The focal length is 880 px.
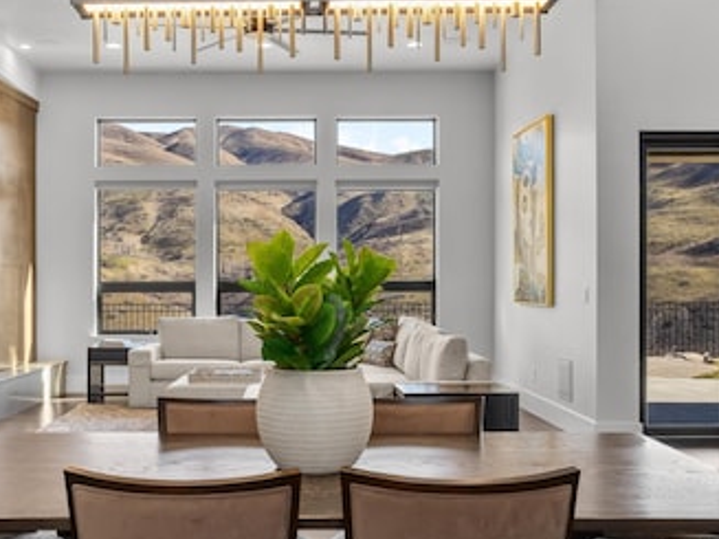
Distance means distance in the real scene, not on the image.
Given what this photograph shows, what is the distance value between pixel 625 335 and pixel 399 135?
3.83 m

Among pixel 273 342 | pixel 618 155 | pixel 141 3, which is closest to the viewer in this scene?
pixel 273 342

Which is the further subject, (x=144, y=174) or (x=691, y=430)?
(x=144, y=174)

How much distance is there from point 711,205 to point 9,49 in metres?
6.15

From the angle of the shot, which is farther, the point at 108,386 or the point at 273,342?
the point at 108,386

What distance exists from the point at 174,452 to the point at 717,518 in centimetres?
135

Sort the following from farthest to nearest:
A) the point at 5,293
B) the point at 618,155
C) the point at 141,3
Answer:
the point at 5,293, the point at 618,155, the point at 141,3

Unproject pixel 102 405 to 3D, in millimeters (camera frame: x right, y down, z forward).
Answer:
(-2301, 1220, 7819)

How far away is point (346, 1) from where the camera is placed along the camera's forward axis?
3.57 m

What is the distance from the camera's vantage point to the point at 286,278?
84.0 inches

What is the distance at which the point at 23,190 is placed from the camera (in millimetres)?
8502

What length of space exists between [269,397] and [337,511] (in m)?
0.41

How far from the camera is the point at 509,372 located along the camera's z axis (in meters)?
8.53

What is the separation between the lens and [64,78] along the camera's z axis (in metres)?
8.95

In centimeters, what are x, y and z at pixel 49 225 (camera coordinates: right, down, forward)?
(-317, -45, 894)

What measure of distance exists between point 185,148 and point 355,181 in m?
1.78

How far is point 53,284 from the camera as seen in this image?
892 cm

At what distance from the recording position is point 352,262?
2165mm

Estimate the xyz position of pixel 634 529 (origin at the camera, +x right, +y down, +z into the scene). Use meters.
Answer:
(0.54, 0.51, 1.75)

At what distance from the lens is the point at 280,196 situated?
917cm

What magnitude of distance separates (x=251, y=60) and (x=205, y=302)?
2471 mm

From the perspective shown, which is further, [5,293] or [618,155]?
[5,293]

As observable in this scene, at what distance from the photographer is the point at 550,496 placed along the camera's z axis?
160 cm
